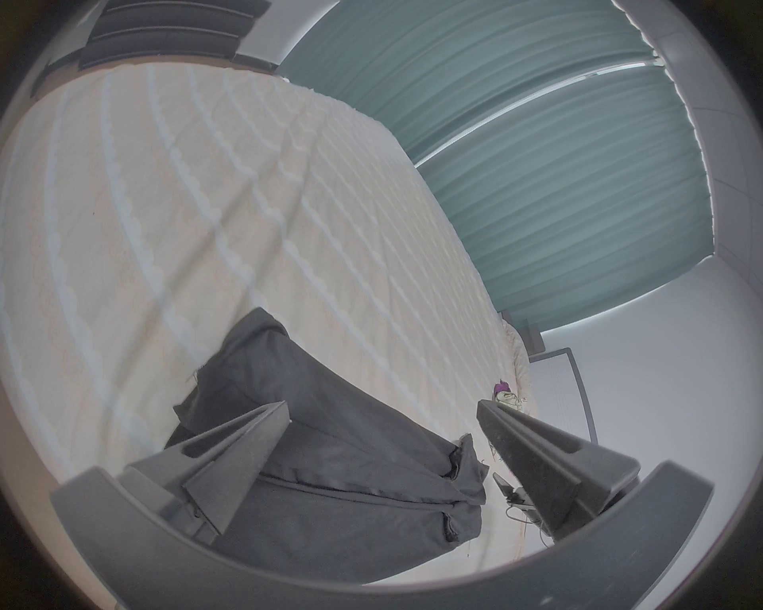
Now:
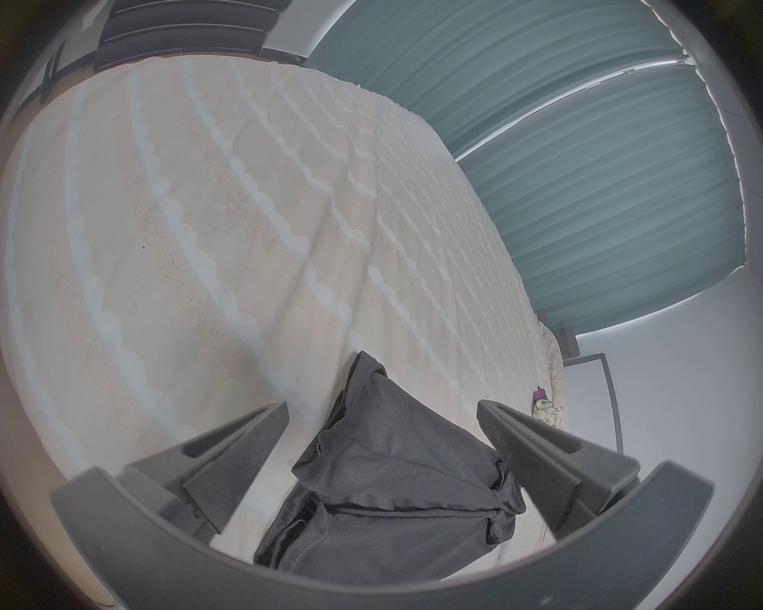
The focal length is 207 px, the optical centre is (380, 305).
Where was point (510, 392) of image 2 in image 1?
[462, 381]
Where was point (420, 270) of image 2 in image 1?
[346, 249]
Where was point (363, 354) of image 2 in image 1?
[259, 310]
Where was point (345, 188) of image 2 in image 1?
[273, 174]
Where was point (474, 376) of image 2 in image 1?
[411, 358]
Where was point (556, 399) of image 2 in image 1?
[522, 392]
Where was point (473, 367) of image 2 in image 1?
[409, 349]
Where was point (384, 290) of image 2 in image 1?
[299, 262]
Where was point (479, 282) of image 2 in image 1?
[423, 271]
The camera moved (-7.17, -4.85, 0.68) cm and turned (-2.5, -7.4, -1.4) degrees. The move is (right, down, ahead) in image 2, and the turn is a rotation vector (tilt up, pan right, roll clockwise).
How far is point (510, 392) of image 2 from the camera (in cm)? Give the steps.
Same point in image 1: (462, 381)
Lens distortion: too large to triangulate
Depth ≈ 46.8 cm
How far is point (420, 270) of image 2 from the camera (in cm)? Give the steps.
Same point in image 1: (346, 249)
Lens distortion: small
Corrected for the turn = (346, 249) rotated by (2.5, 7.4, 1.4) degrees = (374, 239)
Parallax in x = 374 − 420 = -46 px
Pixels from centre = 374 − 380 = -6 px
Depth = (focal length × move right − pixels from centre × move ahead) ÷ parallax = (207 × (-7.17) − (-6) × 0.68) ÷ (-46) = (-1484.19 − (-4.08)) ÷ (-46) = -1480.11 ÷ (-46) = 32.2 cm
